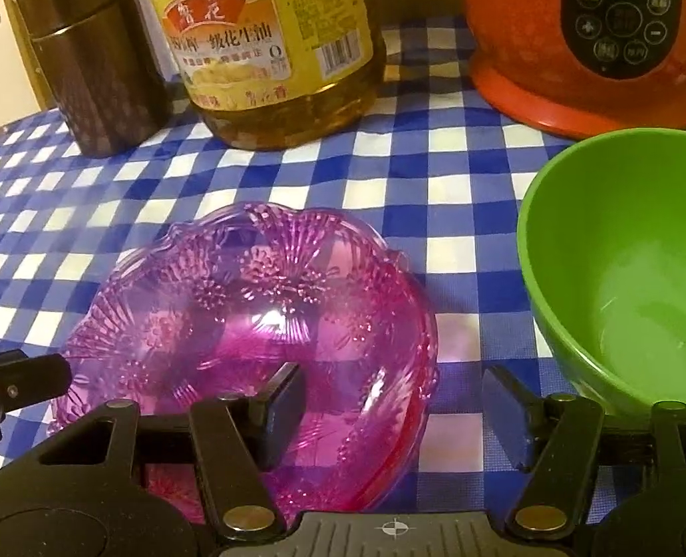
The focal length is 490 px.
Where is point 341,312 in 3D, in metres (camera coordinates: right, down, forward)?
(-0.001, 0.017, 0.246)

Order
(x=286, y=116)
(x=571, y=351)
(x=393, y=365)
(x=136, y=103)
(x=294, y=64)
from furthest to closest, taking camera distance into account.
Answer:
1. (x=136, y=103)
2. (x=286, y=116)
3. (x=294, y=64)
4. (x=393, y=365)
5. (x=571, y=351)

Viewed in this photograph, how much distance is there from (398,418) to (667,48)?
0.878 feet

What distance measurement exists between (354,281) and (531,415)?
13.4 cm

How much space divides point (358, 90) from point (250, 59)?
9.1 centimetres

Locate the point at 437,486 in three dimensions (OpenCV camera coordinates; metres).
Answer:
(0.038, 0.087, 0.193)

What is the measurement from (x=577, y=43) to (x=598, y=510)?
0.255m

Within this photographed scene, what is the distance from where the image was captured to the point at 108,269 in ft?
1.082

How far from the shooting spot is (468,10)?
32.4 cm

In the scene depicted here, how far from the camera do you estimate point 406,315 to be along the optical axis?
0.643 ft

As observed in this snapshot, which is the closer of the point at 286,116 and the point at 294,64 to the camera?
the point at 294,64

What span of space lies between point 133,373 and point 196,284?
59 mm

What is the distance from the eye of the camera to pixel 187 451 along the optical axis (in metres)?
0.089

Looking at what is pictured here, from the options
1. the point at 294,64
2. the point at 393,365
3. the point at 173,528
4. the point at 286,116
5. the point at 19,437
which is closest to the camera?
the point at 173,528

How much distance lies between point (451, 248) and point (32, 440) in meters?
0.276

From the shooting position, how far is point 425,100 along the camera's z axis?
0.383m

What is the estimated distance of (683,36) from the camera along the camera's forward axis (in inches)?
8.92

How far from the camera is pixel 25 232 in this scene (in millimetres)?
386

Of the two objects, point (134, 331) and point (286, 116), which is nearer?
point (134, 331)

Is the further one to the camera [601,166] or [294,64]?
[294,64]

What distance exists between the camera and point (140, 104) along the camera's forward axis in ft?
1.411

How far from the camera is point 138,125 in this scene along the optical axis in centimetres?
43.7

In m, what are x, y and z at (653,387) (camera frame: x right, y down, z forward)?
(0.137, 0.051, 0.187)
